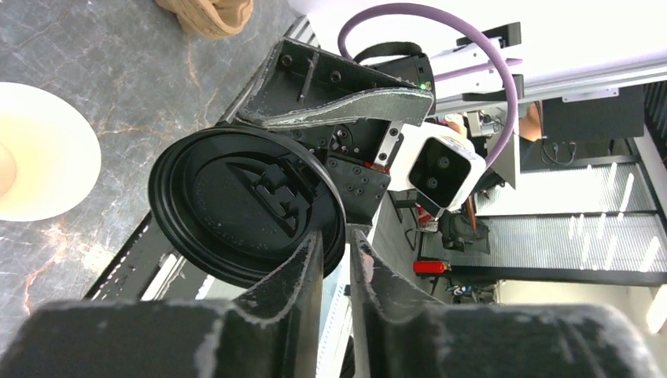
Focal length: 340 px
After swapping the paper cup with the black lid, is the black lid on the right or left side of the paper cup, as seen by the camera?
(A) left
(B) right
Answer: (A) left
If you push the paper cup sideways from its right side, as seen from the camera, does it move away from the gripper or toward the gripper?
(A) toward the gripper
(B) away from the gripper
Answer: (B) away from the gripper
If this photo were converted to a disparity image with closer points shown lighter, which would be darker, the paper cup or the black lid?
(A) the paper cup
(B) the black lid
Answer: (A) the paper cup
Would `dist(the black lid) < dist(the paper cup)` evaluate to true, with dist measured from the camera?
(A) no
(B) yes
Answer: (B) yes
